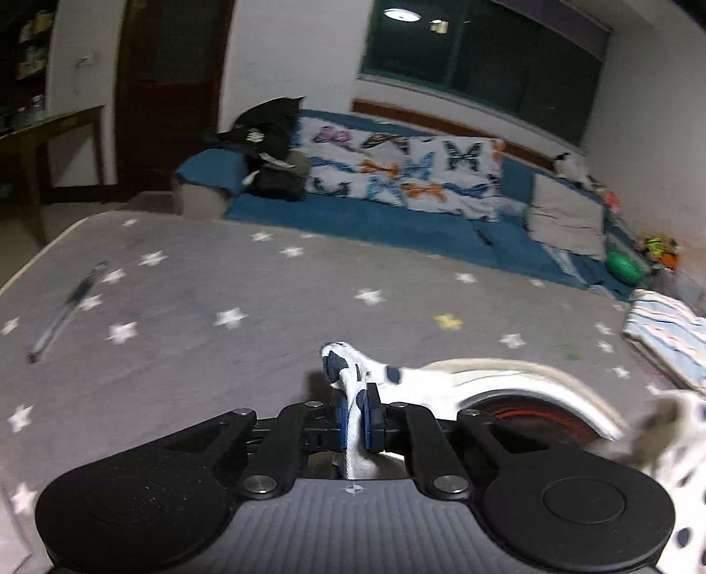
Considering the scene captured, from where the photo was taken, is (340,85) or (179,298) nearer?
(179,298)

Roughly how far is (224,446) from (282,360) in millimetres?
174

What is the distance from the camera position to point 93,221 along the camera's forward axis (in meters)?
0.360

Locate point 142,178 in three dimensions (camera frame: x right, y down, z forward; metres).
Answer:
(-1.506, -0.931, 1.826)

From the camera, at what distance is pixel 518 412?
0.810ft

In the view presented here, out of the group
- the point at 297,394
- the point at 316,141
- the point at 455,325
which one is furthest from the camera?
the point at 316,141

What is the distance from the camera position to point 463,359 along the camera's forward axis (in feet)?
0.932

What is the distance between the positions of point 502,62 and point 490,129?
26.17 inches

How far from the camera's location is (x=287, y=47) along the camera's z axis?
1.366 m

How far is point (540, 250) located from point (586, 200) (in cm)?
63.9

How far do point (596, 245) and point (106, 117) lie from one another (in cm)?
335.6

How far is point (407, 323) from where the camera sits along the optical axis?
30.9cm

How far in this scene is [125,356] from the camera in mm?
210

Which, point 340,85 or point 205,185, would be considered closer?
point 205,185

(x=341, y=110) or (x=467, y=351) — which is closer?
(x=467, y=351)

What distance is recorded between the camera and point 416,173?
1568mm

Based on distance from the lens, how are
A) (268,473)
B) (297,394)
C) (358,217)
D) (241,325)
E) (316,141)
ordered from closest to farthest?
(268,473) < (297,394) < (241,325) < (358,217) < (316,141)

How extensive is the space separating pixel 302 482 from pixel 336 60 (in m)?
1.980

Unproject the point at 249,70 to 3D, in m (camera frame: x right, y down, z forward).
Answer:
(-0.608, -1.368, 1.436)

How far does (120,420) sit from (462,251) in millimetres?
1269

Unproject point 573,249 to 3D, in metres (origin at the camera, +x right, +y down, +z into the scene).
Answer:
(1.275, -0.354, 1.599)

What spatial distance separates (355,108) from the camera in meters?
1.808

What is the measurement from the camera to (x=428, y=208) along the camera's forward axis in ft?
5.049
